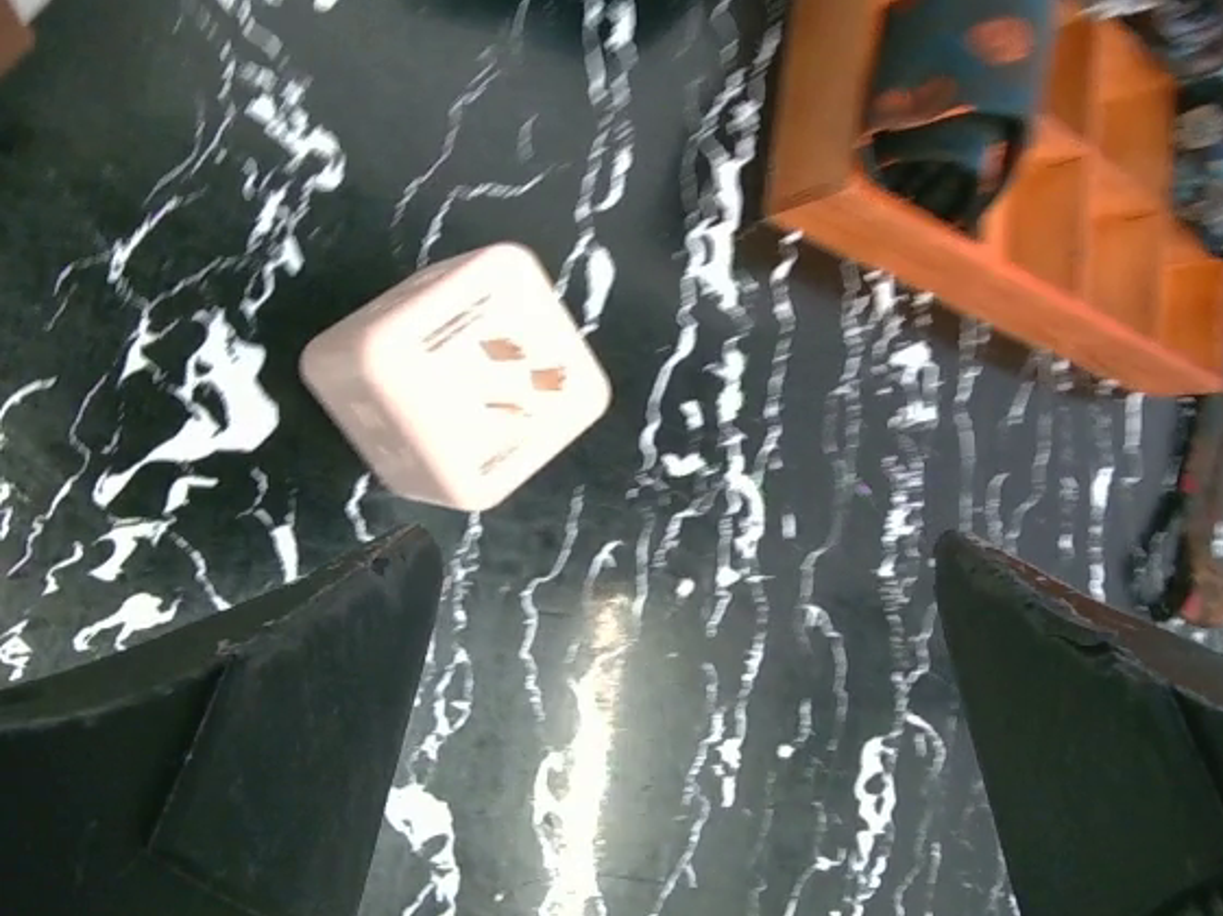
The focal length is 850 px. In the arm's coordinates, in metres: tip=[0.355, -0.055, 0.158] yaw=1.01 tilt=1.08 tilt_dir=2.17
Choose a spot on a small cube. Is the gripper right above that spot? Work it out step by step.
Small cube: at (463, 376)
Going straight down, the gripper lands at: (469, 519)
Offset right in the image ≈ -0.008 m
Offset up in the image ≈ 0.036 m
Image right, in the arm's axes = (cos(yaw), sin(yaw)) = (cos(1.01), sin(1.01)) = (0.532, 0.847)
Image up, in the arm's axes = (-sin(yaw), cos(yaw)) = (-0.847, 0.532)
Move = offset right × image right + offset up × image up = -0.008 × (0.532, 0.847) + 0.036 × (-0.847, 0.532) = (-0.035, 0.012) m
New position = tip + move = (0.355, -0.055) + (-0.035, 0.012) = (0.320, -0.043) m
Length of the move = √((-0.035)² + 0.012²) = 0.037 m
Lined up (within 0.02 m)? 0.037 ≥ 0.02, so no
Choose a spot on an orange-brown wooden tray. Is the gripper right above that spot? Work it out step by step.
Orange-brown wooden tray: at (1082, 267)
Going straight down, the gripper lands at: (469, 519)
Offset right in the image ≈ 0.329 m
Offset up in the image ≈ 0.127 m
Image right, in the arm's axes = (cos(yaw), sin(yaw)) = (cos(1.01), sin(1.01)) = (0.532, 0.847)
Image up, in the arm's axes = (-sin(yaw), cos(yaw)) = (-0.847, 0.532)
Move = offset right × image right + offset up × image up = 0.329 × (0.532, 0.847) + 0.127 × (-0.847, 0.532) = (0.067, 0.346) m
New position = tip + move = (0.355, -0.055) + (0.067, 0.346) = (0.422, 0.291) m
Length of the move = √(0.067² + 0.346²) = 0.352 m
Lined up (within 0.02 m)? 0.352 ≥ 0.02, so no
